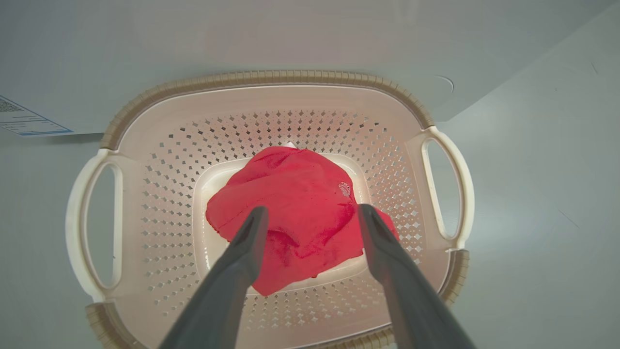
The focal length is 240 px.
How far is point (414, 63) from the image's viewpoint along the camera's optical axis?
0.211 metres

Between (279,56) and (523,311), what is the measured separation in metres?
0.439

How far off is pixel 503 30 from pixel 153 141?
295 mm

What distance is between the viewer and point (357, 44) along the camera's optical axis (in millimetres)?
181

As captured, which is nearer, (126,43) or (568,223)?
(126,43)

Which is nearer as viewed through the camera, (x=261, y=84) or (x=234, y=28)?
(x=234, y=28)

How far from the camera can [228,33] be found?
0.158m

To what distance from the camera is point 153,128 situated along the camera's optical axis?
0.626 feet

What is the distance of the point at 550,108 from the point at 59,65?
0.683 meters

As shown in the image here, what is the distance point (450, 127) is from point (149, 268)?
0.419 metres

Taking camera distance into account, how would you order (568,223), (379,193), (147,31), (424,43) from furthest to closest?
(568,223)
(379,193)
(424,43)
(147,31)

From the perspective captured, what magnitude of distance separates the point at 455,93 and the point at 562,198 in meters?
0.293

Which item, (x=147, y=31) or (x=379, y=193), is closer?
(x=147, y=31)

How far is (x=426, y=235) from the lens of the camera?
0.217 m

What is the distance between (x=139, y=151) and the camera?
0.610ft

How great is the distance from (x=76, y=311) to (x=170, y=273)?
0.461 ft

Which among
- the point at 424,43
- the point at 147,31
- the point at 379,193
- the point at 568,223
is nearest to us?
the point at 147,31

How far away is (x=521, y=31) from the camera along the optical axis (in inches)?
7.13

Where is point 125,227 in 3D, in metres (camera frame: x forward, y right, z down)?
(0.170, -0.132, 0.041)

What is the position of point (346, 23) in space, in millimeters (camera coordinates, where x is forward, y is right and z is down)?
(159, 26, -100)

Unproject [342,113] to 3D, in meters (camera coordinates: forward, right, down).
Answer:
(0.248, 0.036, -0.059)

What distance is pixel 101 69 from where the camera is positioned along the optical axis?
0.173 metres

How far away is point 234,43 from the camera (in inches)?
6.55
